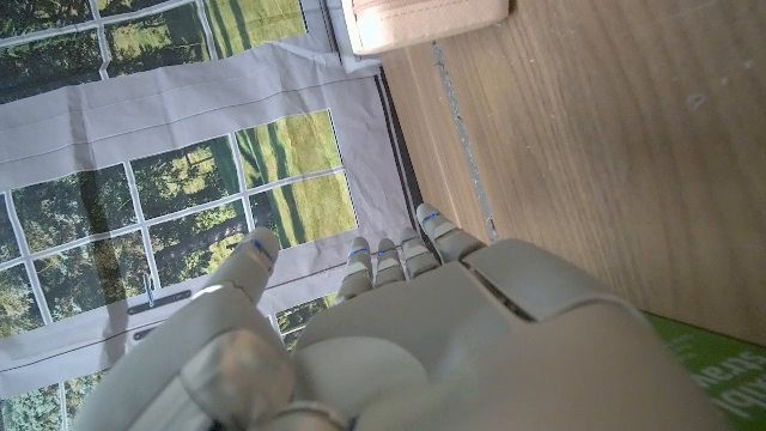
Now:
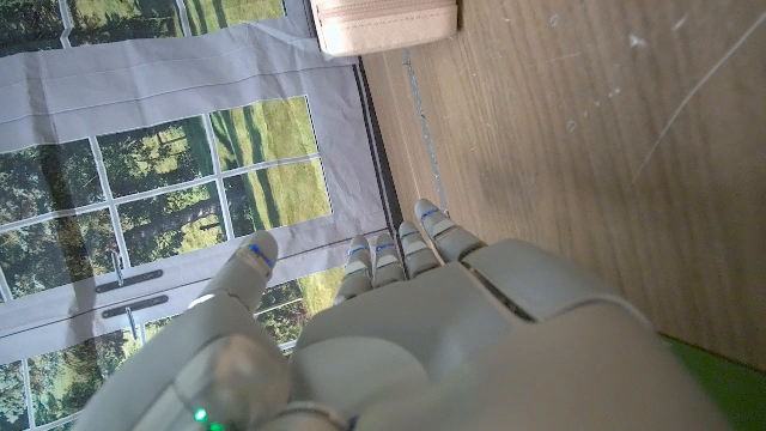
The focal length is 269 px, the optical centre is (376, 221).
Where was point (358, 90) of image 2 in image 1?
[380, 99]
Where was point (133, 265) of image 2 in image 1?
[163, 286]
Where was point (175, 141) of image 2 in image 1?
[203, 162]
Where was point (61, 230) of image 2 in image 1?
[97, 253]
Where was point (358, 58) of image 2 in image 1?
[380, 67]
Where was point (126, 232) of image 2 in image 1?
[156, 253]
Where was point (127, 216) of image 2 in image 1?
[158, 237]
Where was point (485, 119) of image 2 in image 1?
[547, 110]
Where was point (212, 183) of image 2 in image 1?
[238, 201]
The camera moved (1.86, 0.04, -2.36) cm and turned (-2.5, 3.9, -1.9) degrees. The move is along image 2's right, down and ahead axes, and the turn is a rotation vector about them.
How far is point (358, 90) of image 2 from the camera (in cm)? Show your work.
Same point in image 1: (380, 99)
Lens distortion: small, but non-square pixels can throw off triangulation
Estimated depth ~ 57.1 cm
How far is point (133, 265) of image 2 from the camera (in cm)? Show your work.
Same point in image 1: (163, 286)
Lens distortion: small
Without the rotation = (163, 286) rotated by (2.5, -3.9, 1.9) degrees = (132, 269)
Parallax in y = 269 - 265 = 4 px, too small to triangulate
Estimated depth ~ 50.0 cm
